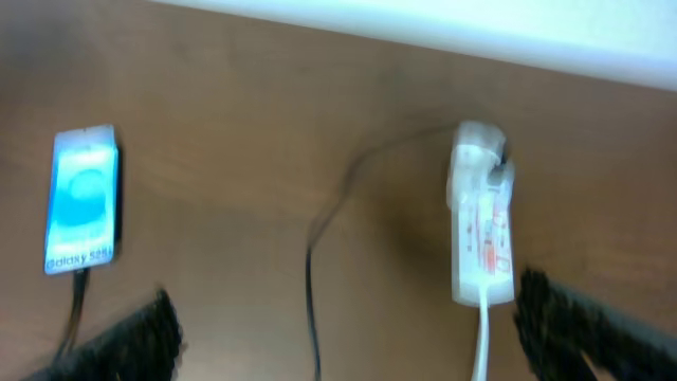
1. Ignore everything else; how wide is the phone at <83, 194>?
75 mm
